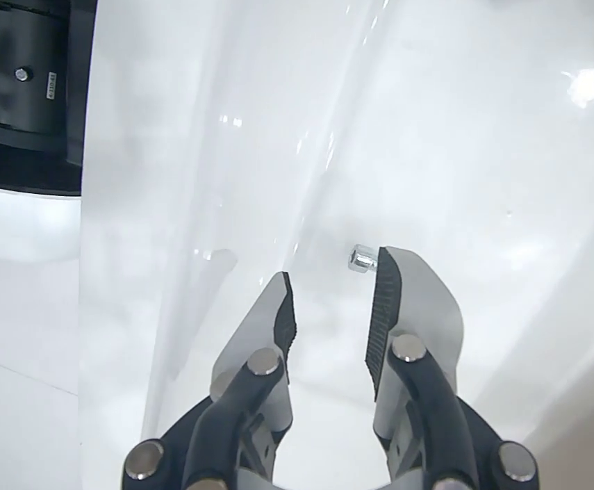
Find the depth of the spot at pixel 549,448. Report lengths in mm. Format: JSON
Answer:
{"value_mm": 175}
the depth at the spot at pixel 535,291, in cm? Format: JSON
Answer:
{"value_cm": 14.8}
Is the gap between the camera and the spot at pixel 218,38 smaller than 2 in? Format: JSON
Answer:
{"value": false}
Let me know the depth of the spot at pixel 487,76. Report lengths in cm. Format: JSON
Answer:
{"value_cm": 12.2}
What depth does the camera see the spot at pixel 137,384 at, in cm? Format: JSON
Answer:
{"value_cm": 22.2}
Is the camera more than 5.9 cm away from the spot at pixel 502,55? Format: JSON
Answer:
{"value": true}
